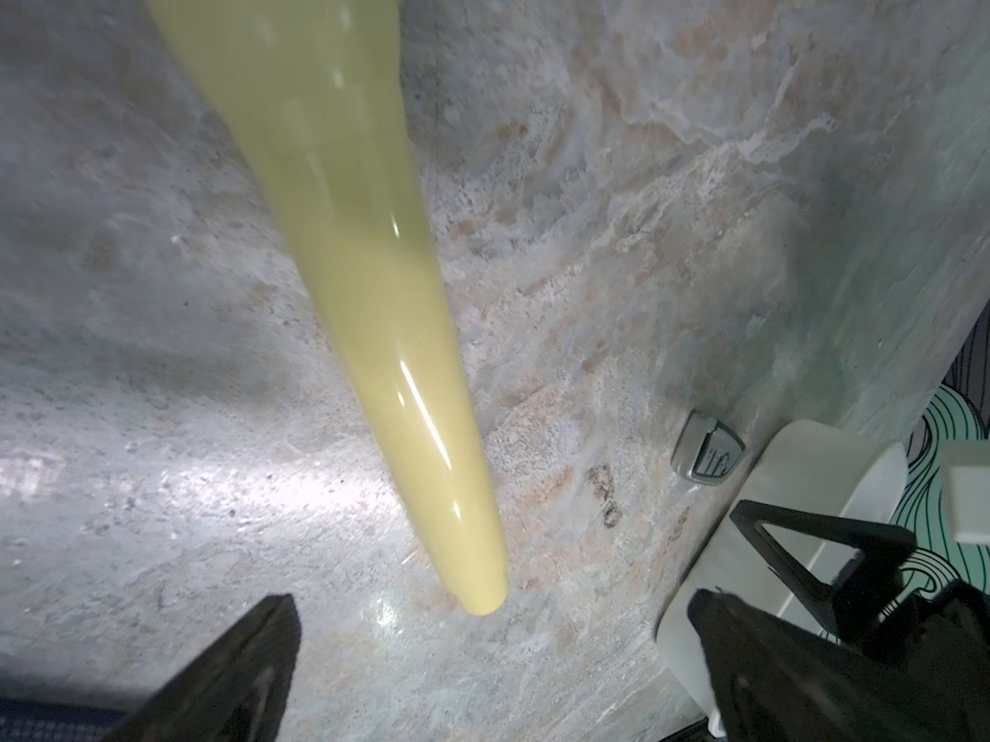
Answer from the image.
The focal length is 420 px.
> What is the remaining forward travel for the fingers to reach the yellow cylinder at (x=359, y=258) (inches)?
1.4 in
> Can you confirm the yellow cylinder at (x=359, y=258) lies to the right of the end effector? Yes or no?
no
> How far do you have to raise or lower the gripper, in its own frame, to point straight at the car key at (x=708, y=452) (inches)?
2.7 in down
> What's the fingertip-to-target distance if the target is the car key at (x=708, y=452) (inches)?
8.3 in
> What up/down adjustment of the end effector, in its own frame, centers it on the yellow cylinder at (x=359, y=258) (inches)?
2.7 in up
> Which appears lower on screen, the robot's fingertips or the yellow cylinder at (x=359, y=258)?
the robot's fingertips
